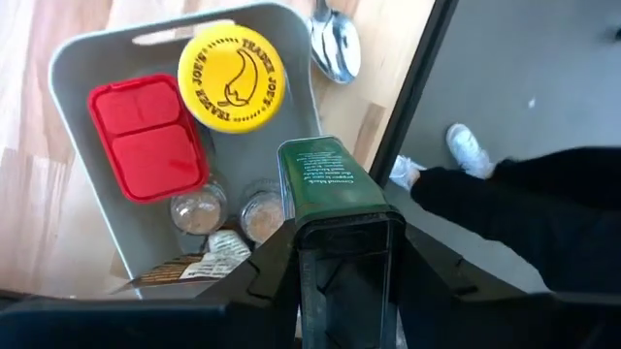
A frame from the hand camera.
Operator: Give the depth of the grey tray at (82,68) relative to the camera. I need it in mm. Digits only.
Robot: 172
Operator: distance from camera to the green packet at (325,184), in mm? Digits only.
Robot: 106
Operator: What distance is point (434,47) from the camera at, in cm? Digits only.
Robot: 27.6
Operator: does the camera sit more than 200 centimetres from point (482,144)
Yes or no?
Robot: No
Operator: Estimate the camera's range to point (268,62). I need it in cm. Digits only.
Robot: 14.7
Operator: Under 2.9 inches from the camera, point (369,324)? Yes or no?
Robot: No
